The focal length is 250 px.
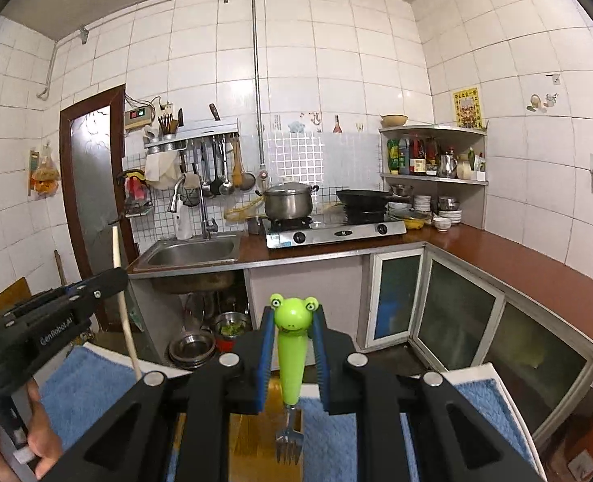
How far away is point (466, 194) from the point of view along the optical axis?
1417 millimetres

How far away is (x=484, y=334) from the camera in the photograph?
759 millimetres

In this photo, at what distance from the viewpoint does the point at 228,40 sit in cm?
122.1

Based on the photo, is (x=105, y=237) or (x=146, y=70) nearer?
(x=146, y=70)

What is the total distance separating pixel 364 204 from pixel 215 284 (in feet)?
2.804

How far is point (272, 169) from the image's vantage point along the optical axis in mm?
1513

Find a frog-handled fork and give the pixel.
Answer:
(291, 358)

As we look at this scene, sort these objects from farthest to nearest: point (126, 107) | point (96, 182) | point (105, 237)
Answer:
1. point (105, 237)
2. point (96, 182)
3. point (126, 107)

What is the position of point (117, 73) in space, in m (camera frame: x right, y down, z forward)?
(-1.249, -1.199, 1.116)

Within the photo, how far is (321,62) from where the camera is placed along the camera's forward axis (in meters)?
1.374

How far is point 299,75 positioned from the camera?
137.9 cm

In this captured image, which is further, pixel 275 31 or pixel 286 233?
pixel 275 31

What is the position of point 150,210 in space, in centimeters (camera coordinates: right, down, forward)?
(-91.4, -19.9, 137.3)

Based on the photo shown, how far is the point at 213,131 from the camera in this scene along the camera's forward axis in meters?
1.303

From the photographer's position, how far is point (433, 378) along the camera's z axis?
6.1cm

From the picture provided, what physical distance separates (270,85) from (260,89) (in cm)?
7.5

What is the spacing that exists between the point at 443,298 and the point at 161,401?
1.316 m

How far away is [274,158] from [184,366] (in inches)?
52.16
